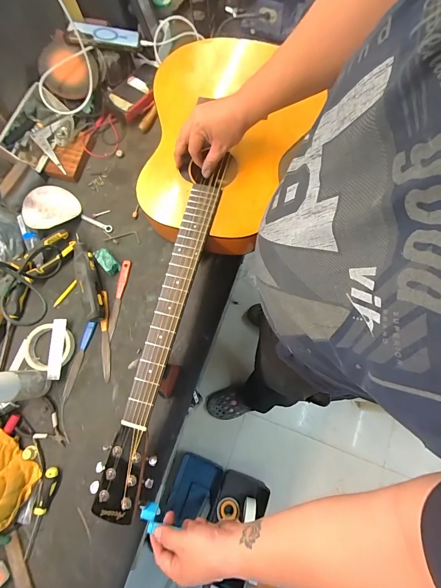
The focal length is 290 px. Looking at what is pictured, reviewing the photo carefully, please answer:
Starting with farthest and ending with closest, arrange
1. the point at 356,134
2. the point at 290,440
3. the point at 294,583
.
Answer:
the point at 290,440, the point at 294,583, the point at 356,134

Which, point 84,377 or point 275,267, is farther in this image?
point 84,377

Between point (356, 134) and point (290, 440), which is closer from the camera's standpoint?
point (356, 134)

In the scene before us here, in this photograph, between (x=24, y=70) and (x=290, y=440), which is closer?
(x=24, y=70)

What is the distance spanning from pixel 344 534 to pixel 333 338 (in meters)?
0.23

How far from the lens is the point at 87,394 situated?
59.1 centimetres

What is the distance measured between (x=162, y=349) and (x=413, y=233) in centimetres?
40.8

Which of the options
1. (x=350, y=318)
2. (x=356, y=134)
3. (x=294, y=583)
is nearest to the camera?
(x=356, y=134)

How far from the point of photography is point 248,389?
48.73 inches

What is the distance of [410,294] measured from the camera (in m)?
0.18

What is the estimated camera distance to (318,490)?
1146mm

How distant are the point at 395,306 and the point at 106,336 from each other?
549mm

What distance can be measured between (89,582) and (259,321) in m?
0.97

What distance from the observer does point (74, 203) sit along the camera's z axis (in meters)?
0.68

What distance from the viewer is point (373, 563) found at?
296 mm

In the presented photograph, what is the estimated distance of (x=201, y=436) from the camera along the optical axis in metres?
1.29

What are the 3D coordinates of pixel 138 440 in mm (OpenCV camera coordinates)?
(-133, 237, 476)

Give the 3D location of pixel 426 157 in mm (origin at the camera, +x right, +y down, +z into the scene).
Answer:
(123, -81, 174)

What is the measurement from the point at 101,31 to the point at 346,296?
839 mm

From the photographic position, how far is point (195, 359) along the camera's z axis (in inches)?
25.65

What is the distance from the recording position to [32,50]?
69.5 cm

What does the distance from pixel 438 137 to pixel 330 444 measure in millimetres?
1328

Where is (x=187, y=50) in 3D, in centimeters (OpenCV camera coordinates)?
(-7.4, -54.5, 65.7)
